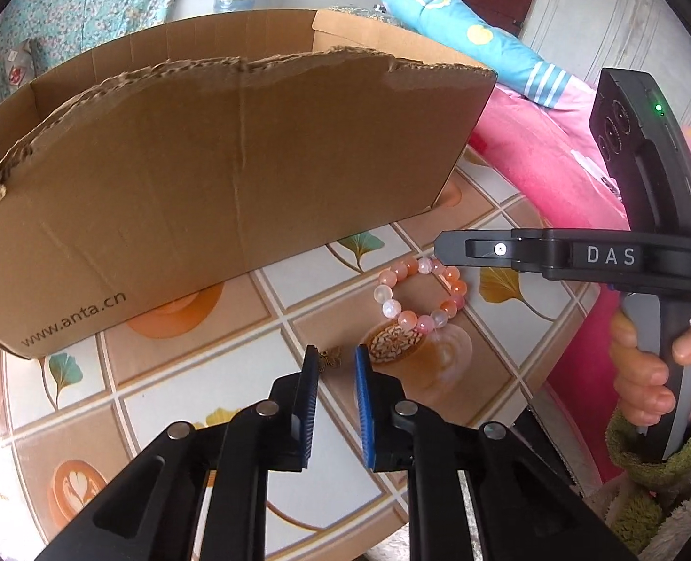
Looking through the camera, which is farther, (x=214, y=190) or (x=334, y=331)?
(x=334, y=331)

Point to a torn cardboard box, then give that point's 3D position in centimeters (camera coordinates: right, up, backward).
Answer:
[223,182], at (-4.4, 3.6, -9.4)

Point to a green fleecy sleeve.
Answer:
(656, 475)

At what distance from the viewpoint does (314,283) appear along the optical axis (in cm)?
15.4

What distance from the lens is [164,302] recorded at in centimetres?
12.7

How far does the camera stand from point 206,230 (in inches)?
4.24

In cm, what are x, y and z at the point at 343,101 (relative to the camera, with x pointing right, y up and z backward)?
(0.0, 6.5, -9.1)

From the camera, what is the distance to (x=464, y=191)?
8.69 inches

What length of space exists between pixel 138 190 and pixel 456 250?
14.5 centimetres

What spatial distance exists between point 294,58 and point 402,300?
0.128 m

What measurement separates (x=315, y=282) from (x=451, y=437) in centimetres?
10.9

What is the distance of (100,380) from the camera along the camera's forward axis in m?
0.098

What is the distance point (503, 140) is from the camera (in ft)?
0.894

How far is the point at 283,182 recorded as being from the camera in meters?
0.111

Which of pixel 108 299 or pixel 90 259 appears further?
pixel 108 299

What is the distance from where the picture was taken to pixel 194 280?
128 millimetres

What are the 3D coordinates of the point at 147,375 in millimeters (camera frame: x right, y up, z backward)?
(-94, -45, -108)

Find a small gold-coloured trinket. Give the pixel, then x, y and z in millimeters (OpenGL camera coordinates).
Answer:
[330,357], at (-7, -36, -132)

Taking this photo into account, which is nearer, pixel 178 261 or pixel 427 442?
pixel 427 442

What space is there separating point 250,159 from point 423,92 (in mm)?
79
